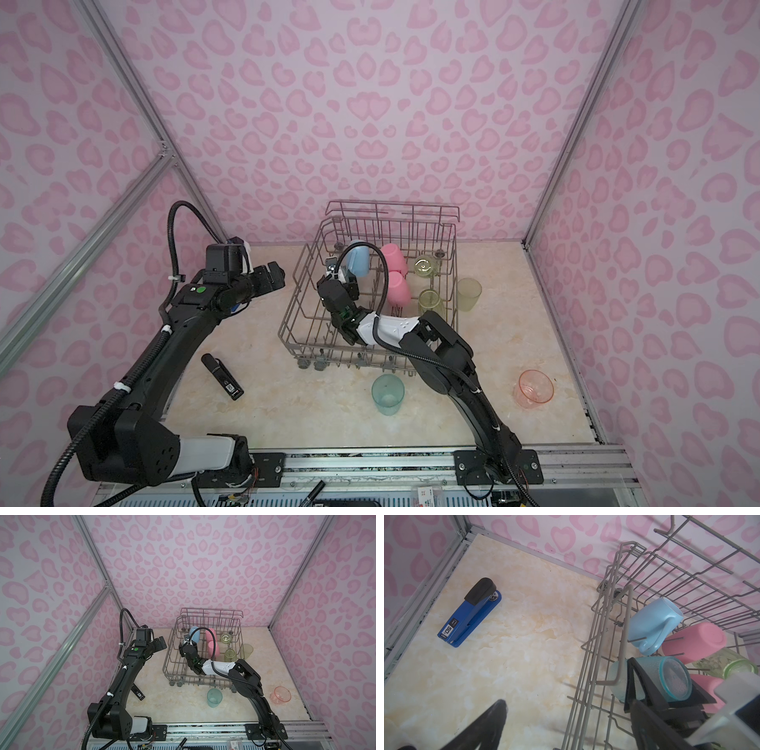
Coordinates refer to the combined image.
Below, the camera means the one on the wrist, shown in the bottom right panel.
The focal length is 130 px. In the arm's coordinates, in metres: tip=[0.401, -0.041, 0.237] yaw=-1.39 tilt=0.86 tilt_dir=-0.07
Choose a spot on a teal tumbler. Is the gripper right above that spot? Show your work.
Teal tumbler: pixel (651, 670)
Spot straight below the gripper: (537, 693)
Gap right in the image ≈ 0.155 m
Gap up in the image ≈ 0.034 m
Image right, in the arm's axes = (cos(yaw), sin(yaw)) = (cos(-1.39), sin(-1.39)) = (0.180, -0.984)
Image up, in the arm's axes = (-sin(yaw), cos(yaw)) = (0.984, 0.180)
Move = gap right × image right + gap up × image up = 0.155 × (0.180, -0.984) + 0.034 × (0.984, 0.180) = (0.061, -0.146) m
Goal = tip + move = (0.401, -0.041) + (0.061, -0.146) = (0.462, -0.187) m
Distance to move = √(0.061² + (-0.146)²) = 0.158 m
Lined up (within 0.02 m)? 0.158 ≥ 0.02, so no
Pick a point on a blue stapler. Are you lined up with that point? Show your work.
Blue stapler: pixel (469, 615)
Spot straight below the gripper: (537, 693)
Gap right in the image ≈ -0.151 m
Gap up in the image ≈ 0.143 m
Image right, in the arm's axes = (cos(yaw), sin(yaw)) = (cos(-1.39), sin(-1.39)) = (0.180, -0.984)
Image up, in the arm's axes = (-sin(yaw), cos(yaw)) = (0.984, 0.180)
Move = gap right × image right + gap up × image up = -0.151 × (0.180, -0.984) + 0.143 × (0.984, 0.180) = (0.114, 0.174) m
Goal = tip + move = (0.401, -0.041) + (0.114, 0.174) = (0.515, 0.133) m
Distance to move = √(0.114² + 0.174²) = 0.208 m
Lined up (within 0.02 m)? 0.208 ≥ 0.02, so no
